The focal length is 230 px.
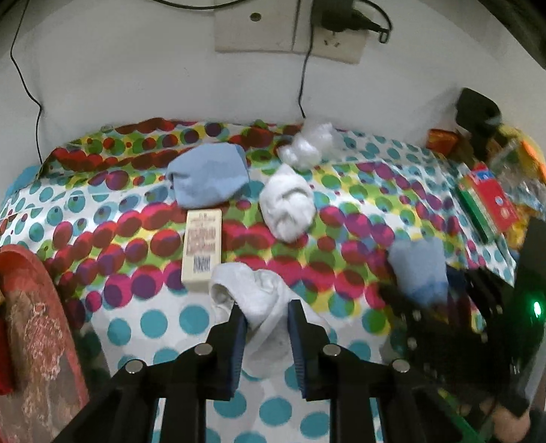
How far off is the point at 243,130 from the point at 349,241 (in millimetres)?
180

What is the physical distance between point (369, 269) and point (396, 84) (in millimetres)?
257

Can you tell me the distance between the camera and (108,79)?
0.586 ft

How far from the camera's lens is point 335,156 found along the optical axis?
0.884ft

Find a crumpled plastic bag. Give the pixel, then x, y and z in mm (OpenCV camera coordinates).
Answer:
(308, 145), at (37, -80, 229)

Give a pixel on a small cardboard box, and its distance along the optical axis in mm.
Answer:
[201,247], 160 mm

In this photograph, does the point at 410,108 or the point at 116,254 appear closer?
the point at 116,254

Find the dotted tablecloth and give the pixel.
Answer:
(150, 322)

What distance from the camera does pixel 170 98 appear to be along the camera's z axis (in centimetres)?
23.0

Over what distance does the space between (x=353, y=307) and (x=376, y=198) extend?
13.3 centimetres

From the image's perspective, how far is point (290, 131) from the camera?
288 millimetres

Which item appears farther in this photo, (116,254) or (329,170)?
(329,170)

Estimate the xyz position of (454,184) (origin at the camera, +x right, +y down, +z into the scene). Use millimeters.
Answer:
(306, -72, 296)

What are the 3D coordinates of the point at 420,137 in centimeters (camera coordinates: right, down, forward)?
(26.1, -15.5, 32.7)

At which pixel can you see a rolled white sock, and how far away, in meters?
(288, 206), 0.185 meters

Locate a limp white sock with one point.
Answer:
(248,285)

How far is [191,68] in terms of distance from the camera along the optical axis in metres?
0.20

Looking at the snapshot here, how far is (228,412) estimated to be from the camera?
118mm

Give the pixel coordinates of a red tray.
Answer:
(27, 322)

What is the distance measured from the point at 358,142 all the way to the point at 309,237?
7.16 inches

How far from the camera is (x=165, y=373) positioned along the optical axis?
63mm

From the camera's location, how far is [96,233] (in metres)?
0.18

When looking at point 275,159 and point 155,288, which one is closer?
point 155,288
